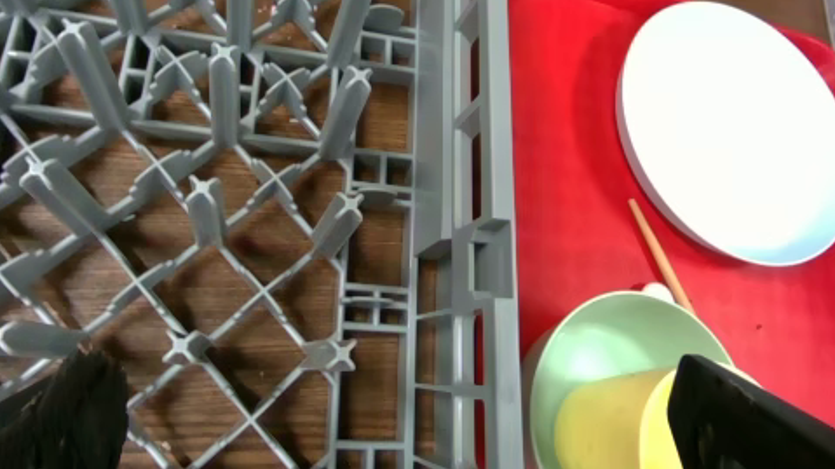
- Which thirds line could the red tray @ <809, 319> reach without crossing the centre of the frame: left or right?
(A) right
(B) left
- (A)
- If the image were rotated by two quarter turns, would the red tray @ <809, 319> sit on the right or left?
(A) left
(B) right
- (A)
